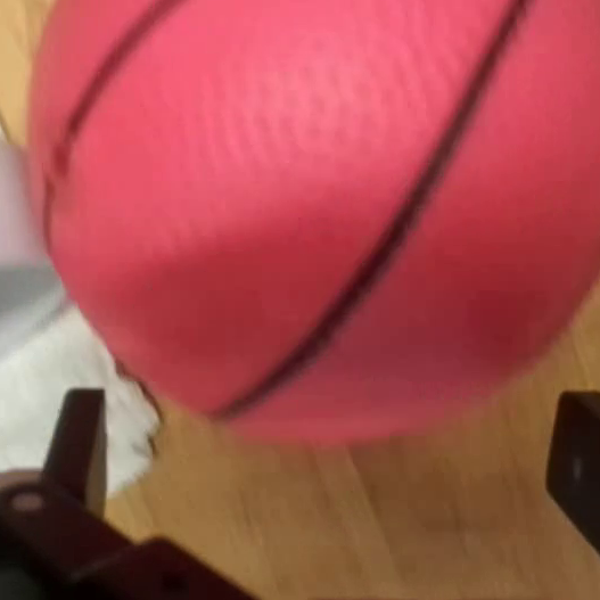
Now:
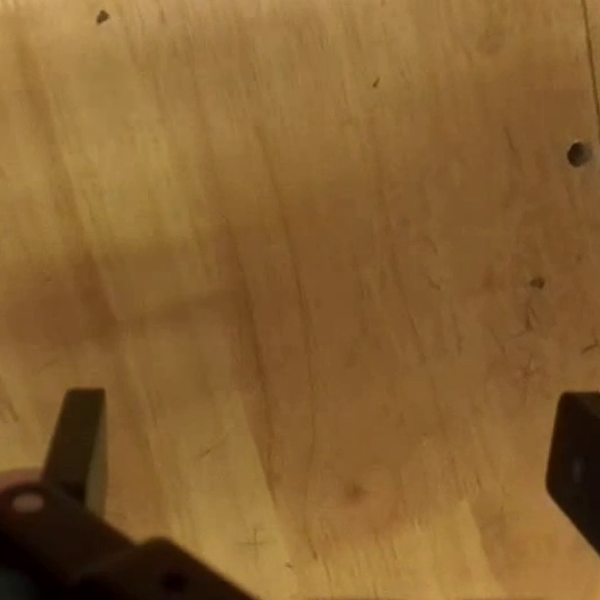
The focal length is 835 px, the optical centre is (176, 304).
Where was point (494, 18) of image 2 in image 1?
out of view
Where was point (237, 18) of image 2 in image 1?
out of view
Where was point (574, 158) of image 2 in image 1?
out of view
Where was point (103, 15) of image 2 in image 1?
out of view
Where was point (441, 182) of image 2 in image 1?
out of view
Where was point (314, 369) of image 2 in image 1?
out of view
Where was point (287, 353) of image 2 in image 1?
out of view
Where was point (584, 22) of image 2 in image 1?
out of view
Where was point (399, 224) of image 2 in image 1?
out of view
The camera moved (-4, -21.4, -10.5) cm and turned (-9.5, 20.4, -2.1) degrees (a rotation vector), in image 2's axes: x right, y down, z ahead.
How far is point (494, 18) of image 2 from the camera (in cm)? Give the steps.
In image 1: out of view, so can't triangulate
Depth by eye ≈ 28.7 cm
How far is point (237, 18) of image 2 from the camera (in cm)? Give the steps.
In image 1: out of view, so can't triangulate
Depth by eye ≈ 27.3 cm
